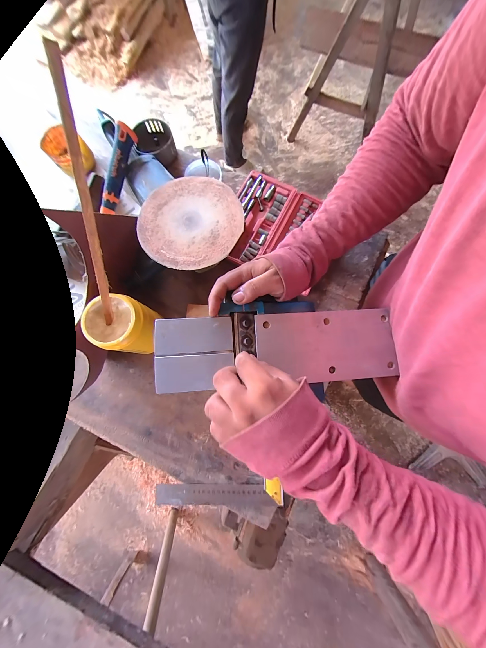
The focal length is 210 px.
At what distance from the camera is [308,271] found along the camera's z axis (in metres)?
0.32

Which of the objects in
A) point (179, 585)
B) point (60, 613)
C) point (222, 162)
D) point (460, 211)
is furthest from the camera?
point (222, 162)

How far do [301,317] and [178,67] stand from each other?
2.42 metres

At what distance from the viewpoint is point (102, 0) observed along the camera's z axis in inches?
60.15

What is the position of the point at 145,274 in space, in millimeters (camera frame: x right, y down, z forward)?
(-209, -107, 459)

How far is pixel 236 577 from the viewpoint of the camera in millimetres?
1032

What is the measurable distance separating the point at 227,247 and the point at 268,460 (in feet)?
0.97

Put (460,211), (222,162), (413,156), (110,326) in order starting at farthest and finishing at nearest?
(222,162) → (110,326) → (413,156) → (460,211)

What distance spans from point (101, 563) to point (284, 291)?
1612 millimetres

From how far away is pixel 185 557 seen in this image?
1061 millimetres

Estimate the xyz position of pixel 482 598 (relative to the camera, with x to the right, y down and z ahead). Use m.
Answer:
(0.178, 0.204, 0.159)

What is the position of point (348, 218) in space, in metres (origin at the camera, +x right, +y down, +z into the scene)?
(0.150, -0.150, 0.304)

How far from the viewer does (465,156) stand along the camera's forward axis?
0.18 m

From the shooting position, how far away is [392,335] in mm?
321

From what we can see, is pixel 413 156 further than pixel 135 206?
No

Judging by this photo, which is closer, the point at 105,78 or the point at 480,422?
the point at 480,422

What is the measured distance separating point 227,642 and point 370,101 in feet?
9.20

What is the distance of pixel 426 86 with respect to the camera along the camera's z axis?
224mm

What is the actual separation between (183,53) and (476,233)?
8.389ft

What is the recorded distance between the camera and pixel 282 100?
5.078ft

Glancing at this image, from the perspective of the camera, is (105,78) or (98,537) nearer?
(98,537)

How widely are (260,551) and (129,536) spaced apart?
763mm

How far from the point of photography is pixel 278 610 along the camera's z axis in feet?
3.34
